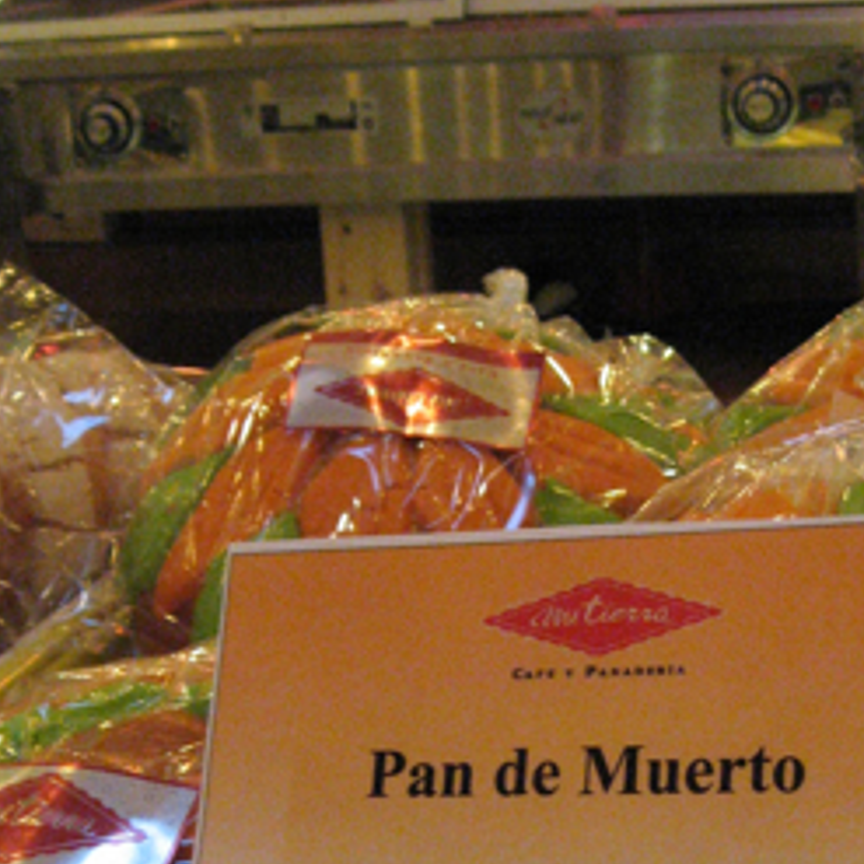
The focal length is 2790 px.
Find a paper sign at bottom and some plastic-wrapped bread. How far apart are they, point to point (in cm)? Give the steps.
Paper sign at bottom: at (624, 799), depth ~ 71.6 cm
Plastic-wrapped bread: at (400, 442), depth ~ 94.2 cm
Gap across the image ~ 13.9 cm
Depth gap = 94.2 - 71.6 = 22.6 cm
Straight-line distance = sqrt(gap across the image**2 + depth gap**2) = sqrt(13.9**2 + 22.6**2) = 26.5 cm
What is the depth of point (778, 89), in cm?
189.1
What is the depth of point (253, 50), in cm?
199.9
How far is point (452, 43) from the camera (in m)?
1.971
